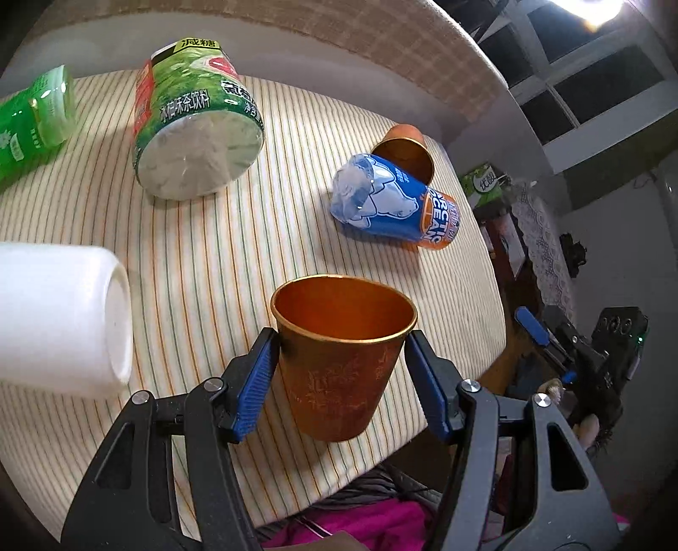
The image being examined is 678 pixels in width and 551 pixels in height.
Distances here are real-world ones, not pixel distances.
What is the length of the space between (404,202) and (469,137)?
0.501 meters

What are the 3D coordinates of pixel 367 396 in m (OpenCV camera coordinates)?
(0.012, 0.057, 0.107)

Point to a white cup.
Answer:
(64, 322)

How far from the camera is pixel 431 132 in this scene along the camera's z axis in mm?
486

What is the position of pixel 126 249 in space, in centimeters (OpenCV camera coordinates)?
(-13.5, -1.2, 12.5)

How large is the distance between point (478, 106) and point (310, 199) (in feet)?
1.408

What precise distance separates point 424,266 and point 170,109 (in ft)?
0.911

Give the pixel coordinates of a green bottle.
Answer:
(30, 123)

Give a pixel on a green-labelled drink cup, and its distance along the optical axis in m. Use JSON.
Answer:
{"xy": [195, 123], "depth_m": 0.097}

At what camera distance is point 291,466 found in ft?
0.464

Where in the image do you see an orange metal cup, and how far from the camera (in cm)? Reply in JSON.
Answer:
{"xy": [339, 360], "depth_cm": 9.3}

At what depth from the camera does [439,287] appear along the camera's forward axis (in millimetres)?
294

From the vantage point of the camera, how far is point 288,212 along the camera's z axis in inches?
8.08

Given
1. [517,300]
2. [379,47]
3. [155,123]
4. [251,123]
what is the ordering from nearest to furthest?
[155,123] → [251,123] → [379,47] → [517,300]

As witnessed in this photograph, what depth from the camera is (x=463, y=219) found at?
39.9 cm

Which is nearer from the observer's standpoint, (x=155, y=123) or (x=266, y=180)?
(x=155, y=123)

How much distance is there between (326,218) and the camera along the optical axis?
22.7cm

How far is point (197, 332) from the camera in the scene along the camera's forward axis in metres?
0.140

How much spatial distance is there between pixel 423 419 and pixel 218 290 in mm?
223

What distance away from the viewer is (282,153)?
0.220 meters

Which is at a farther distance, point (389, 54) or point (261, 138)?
point (389, 54)

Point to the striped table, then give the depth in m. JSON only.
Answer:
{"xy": [220, 263], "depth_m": 0.162}
